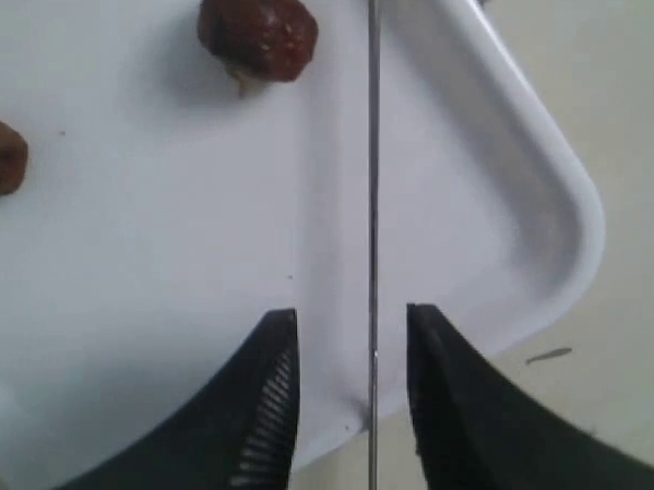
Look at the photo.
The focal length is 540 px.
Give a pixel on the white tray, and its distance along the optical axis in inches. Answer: x=159, y=239, 5.9 inches
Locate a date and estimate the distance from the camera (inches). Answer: x=258, y=26, 4.4 inches
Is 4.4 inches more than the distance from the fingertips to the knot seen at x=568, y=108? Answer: I don't see the knot anywhere in the frame.
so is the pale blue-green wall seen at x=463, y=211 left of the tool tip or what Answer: This image doesn't seem to have a pale blue-green wall in it.
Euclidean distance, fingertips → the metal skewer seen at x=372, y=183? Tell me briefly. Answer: roughly 1.8 inches
